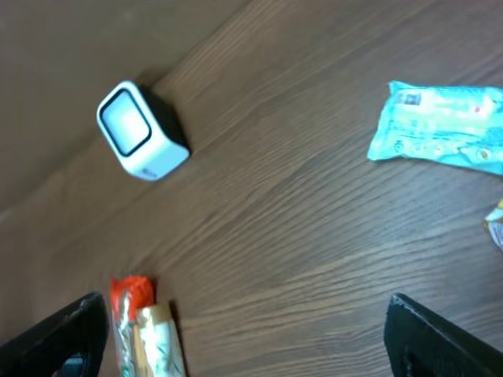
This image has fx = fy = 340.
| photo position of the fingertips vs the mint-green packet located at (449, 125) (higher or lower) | Lower |
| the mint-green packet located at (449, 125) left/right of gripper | Right |
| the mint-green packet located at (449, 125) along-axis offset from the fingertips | 225 millimeters |
